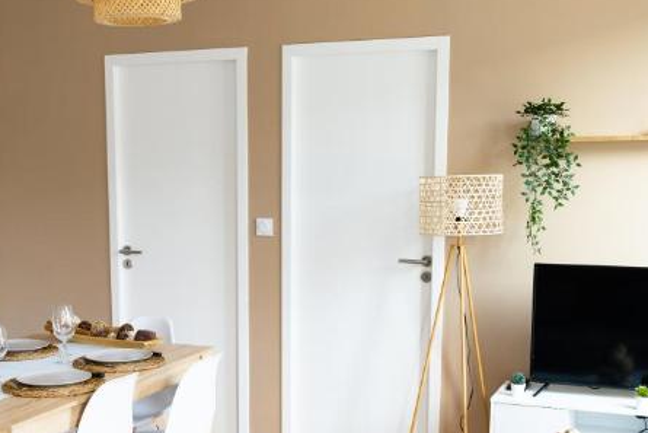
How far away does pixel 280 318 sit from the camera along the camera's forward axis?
16.5ft

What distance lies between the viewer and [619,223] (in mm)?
4446

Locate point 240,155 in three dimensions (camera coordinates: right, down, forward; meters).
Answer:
(-0.43, -0.31, 5.04)

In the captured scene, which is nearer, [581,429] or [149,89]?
[581,429]

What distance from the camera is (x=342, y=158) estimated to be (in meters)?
4.89

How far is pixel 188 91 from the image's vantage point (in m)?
5.19

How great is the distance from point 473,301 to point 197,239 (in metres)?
1.51

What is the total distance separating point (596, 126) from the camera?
4.47 m

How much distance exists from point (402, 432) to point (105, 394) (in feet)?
6.92

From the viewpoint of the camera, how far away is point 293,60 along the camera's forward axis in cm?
495

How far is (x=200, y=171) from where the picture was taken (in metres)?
5.18

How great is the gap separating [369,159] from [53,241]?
1.93 m

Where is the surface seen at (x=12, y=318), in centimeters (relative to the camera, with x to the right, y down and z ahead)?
(-184, 60, 563)

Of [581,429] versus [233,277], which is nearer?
[581,429]

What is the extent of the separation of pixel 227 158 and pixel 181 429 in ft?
6.39

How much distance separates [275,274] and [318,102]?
89 centimetres

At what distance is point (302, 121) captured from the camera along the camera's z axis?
496 centimetres

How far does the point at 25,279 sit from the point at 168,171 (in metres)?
1.13

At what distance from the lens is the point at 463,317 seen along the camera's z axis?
15.3 ft

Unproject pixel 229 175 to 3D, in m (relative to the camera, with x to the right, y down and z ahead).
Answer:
(-0.50, -0.21, 5.13)
